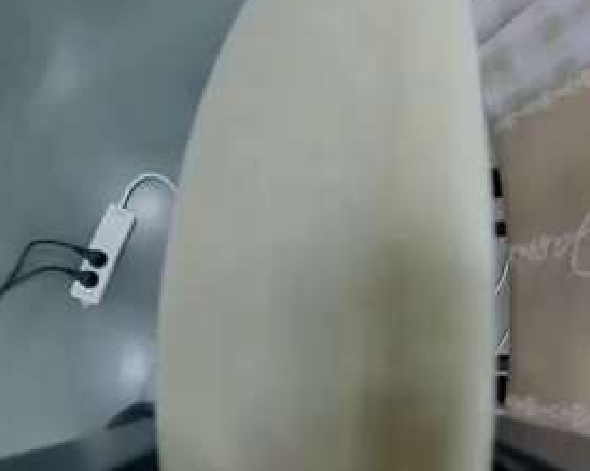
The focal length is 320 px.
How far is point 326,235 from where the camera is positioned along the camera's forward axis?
64 mm

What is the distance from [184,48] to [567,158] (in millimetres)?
824

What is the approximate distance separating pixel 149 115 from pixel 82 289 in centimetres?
39.1

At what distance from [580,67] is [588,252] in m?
0.186

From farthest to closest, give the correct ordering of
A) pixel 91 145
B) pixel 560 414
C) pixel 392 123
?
pixel 91 145 → pixel 560 414 → pixel 392 123

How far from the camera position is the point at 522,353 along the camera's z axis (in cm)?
27.1

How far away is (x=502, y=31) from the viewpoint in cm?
32.0

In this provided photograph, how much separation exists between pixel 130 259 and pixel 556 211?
0.683 m

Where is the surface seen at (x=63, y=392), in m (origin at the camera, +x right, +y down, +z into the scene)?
(-0.467, 0.306, 0.549)

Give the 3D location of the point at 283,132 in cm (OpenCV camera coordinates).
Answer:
(-0.3, -2.4, 7.4)

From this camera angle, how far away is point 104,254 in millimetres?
584

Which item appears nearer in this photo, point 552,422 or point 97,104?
point 552,422

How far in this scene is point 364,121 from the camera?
65 mm

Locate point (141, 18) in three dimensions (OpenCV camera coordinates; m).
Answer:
(-0.402, -0.549, 0.716)

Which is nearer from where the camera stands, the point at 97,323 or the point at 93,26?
the point at 97,323

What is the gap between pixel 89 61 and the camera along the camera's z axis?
660mm

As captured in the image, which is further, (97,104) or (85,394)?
(97,104)

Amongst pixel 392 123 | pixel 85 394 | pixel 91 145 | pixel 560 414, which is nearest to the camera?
pixel 392 123

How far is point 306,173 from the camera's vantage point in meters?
0.069

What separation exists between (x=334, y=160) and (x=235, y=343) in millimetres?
44

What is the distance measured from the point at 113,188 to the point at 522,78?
71.5 centimetres

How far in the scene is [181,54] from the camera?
28.79 inches

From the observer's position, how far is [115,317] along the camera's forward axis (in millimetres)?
596
